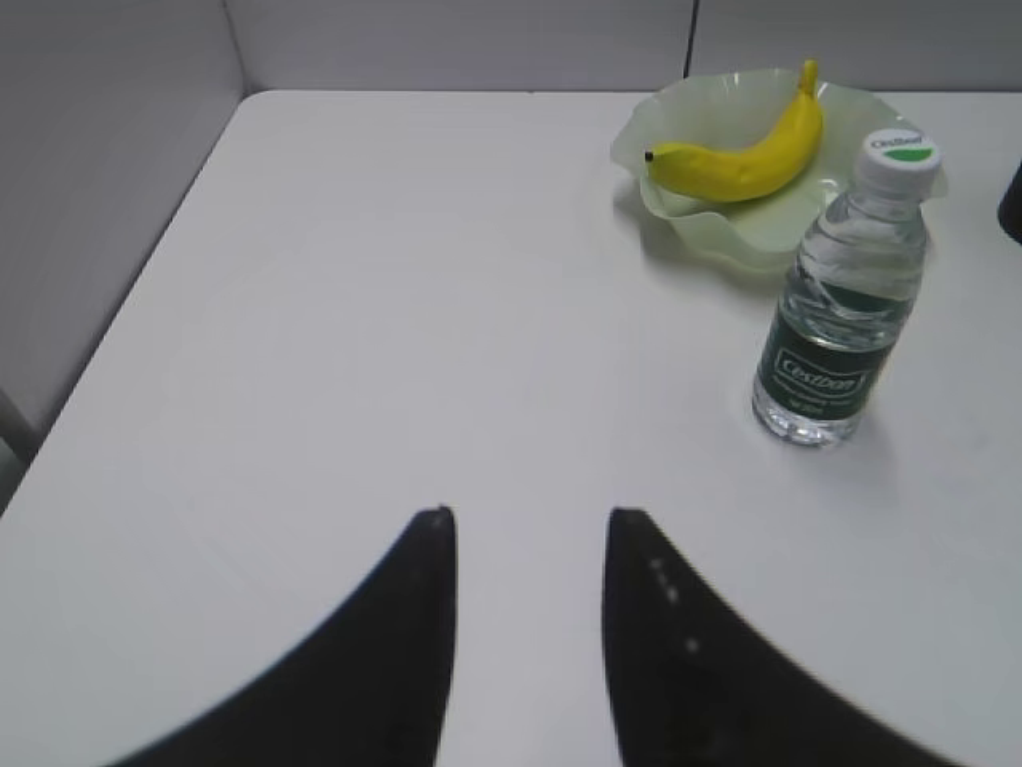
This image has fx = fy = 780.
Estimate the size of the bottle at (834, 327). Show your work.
Real size ≈ 17.0 cm
Edges: (790, 439), (914, 131)
Size in pixels = √((914 - 790)² + (439 - 131)²) = 332 px
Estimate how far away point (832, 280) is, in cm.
35.4
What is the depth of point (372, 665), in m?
0.076
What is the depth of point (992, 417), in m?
0.443
